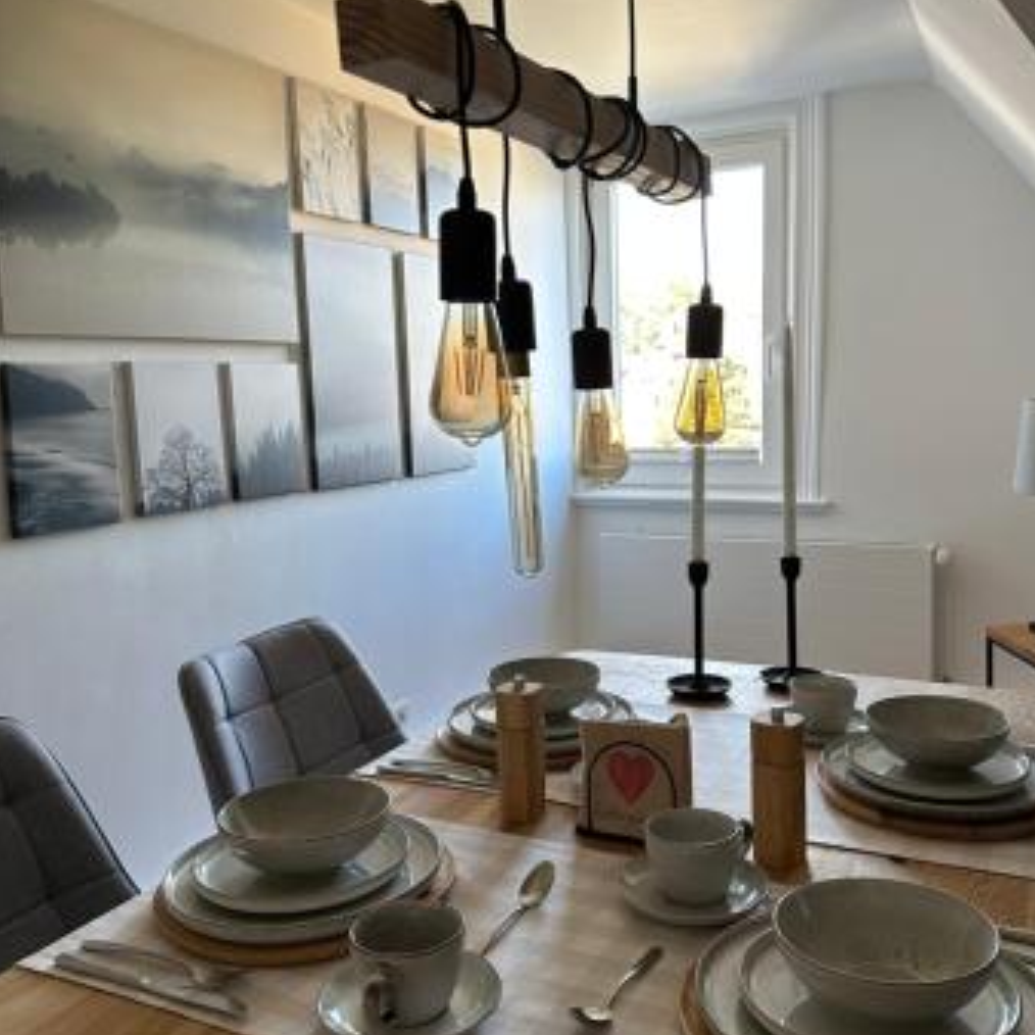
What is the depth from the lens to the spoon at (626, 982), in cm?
83.5
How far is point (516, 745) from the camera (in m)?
1.196
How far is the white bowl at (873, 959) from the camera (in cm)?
84.4
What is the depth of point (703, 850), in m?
0.955
